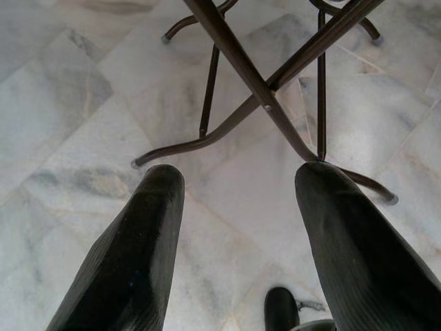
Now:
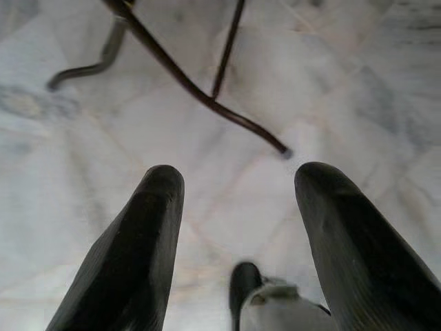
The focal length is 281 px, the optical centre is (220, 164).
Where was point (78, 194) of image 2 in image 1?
[184, 274]
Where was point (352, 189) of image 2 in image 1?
on the gripper
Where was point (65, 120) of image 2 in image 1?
hidden
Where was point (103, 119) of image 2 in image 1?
[195, 190]
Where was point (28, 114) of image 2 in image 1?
[118, 194]
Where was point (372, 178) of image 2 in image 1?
out of view
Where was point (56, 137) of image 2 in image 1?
hidden
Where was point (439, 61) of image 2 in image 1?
out of view
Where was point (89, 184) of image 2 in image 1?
[193, 261]
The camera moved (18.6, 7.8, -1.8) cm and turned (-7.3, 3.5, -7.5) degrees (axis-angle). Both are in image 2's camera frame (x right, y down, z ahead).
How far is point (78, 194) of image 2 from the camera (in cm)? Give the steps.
Same point in image 1: (184, 274)
Lens distortion: small
With the camera's turn undone = (184, 274) rotated by (7.3, -3.5, 7.5) degrees = (157, 229)
Disparity in x = 157 - 78 = 79 px
Pixels from centre = 157 - 220 = -63 px
Depth = (focal length * move right - pixels from centre * move ahead) / disparity = (281 * 18.6 - (-63) * (-1.8)) / 79 = (5226.6 - 113.4) / 79 = 5113.2 / 79 = 64.7 cm
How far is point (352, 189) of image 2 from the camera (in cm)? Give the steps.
Same point in image 1: it moves with the camera, so can't triangulate
Depth: about 7.8 cm
